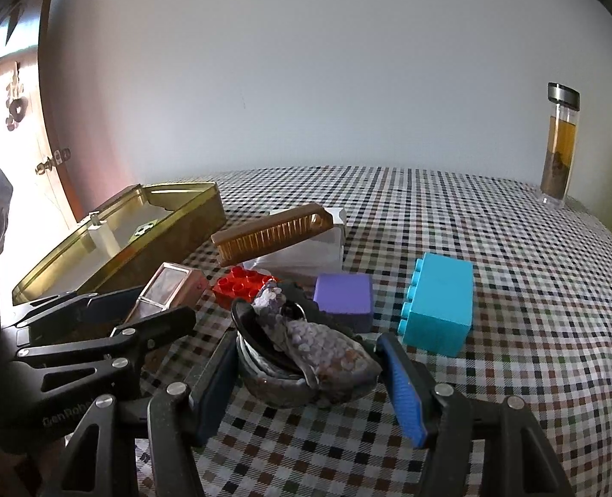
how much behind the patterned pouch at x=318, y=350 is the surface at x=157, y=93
Depth difference is 15.7 in.

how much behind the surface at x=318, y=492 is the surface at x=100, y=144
Depth difference is 21.4 in.

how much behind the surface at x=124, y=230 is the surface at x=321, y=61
Depth difference is 2.1 in.

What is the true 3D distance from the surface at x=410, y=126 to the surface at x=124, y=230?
Estimated: 19.7 in.

